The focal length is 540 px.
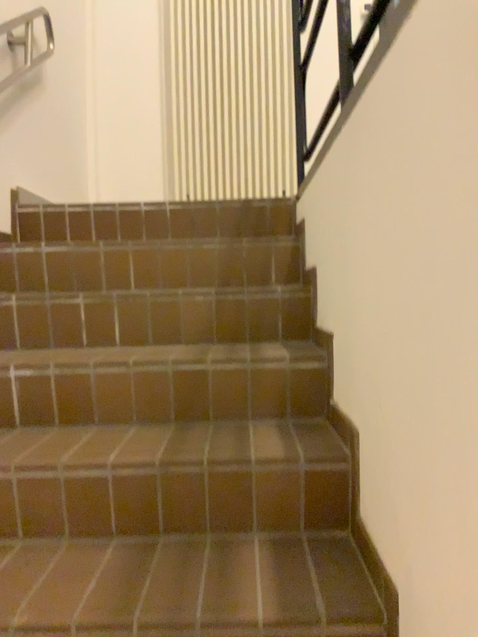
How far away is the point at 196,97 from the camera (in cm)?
333

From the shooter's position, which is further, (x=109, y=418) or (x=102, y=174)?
(x=102, y=174)

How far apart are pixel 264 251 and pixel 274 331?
41cm

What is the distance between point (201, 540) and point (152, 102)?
2993 millimetres

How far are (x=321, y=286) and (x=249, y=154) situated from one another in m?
1.98

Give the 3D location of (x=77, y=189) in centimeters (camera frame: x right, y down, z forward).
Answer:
(-91, -69, 303)

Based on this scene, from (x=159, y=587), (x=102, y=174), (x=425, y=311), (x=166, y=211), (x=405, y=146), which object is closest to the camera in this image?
(x=425, y=311)

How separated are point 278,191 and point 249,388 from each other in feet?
7.00

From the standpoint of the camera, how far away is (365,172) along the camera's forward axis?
102 cm

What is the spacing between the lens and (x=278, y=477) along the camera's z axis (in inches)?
45.9

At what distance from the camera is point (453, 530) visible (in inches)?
24.4

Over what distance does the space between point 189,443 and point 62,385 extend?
391 mm

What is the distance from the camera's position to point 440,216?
65 centimetres

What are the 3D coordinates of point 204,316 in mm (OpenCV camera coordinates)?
(-114, 15, 1800)

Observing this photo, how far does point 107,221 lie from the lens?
7.54 ft

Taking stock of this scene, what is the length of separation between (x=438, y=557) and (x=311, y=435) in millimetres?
709

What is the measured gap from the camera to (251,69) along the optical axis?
129 inches

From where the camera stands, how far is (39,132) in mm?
2494

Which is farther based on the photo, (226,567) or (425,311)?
(226,567)

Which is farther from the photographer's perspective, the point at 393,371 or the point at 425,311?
the point at 393,371

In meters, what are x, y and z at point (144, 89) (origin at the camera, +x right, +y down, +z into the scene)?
(-0.61, -1.44, 3.47)

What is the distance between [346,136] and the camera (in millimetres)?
1214

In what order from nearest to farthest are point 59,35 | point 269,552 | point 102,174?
point 269,552 < point 59,35 < point 102,174
